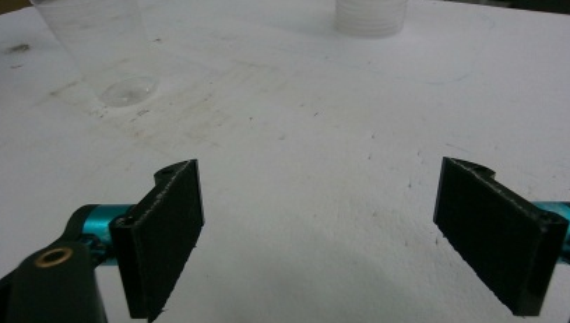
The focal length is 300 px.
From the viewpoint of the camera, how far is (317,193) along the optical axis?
0.16m

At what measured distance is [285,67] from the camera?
0.26 meters

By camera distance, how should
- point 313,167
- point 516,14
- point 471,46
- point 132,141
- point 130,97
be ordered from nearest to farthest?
point 313,167 < point 132,141 < point 130,97 < point 471,46 < point 516,14

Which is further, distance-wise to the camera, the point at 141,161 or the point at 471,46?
the point at 471,46

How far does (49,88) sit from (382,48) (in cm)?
29.7

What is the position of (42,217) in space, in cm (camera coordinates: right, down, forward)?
(-12.7, 2.9, 15.8)

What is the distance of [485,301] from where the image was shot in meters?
0.11

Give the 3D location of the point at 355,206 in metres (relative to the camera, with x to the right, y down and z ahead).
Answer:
(0.035, 0.022, 0.150)

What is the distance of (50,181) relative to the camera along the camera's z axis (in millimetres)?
177

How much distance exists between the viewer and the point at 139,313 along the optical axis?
6.6 centimetres

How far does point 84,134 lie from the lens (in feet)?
0.69

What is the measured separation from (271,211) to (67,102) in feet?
0.67

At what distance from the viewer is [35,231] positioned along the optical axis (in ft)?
0.50

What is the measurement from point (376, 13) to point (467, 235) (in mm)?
250

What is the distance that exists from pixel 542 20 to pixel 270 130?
1.014 ft

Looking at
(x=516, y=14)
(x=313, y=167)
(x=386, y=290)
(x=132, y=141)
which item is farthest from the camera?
(x=516, y=14)

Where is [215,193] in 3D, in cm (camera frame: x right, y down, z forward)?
(-3.7, 1.7, 16.1)

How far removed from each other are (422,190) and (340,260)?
0.06 meters

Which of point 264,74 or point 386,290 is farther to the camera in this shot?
point 264,74

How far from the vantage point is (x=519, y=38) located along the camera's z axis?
273 millimetres

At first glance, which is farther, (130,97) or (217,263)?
(130,97)

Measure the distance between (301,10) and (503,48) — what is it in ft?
0.71

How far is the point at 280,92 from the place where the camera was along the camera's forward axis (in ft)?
0.76
